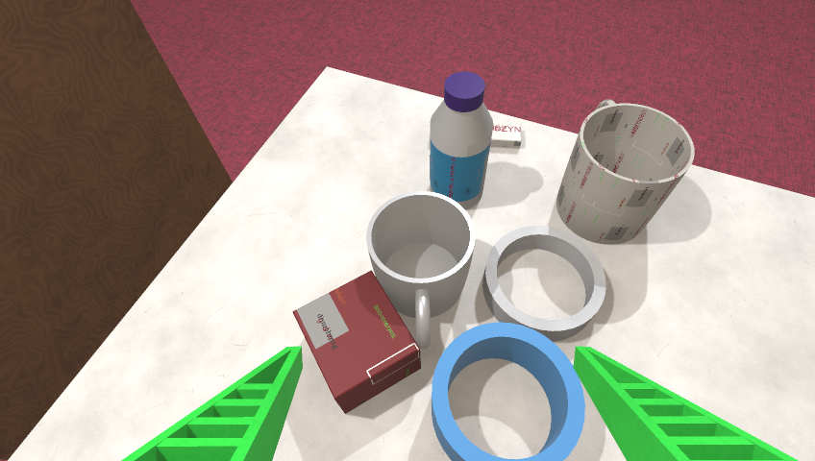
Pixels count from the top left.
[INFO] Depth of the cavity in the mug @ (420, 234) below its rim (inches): 2.6
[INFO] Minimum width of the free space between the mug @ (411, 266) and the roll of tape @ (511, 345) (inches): 0.5
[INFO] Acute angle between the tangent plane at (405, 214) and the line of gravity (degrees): 1
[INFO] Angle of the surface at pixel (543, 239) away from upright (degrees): 1
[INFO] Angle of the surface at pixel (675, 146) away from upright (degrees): 0
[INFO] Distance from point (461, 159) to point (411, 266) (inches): 3.9
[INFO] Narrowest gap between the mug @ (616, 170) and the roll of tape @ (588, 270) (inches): 0.7
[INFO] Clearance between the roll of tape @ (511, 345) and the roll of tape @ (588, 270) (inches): 0.5
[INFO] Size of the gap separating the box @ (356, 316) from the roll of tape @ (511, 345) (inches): 0.6
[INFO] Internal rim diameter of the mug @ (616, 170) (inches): 3.1
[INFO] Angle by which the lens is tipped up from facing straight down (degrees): 33
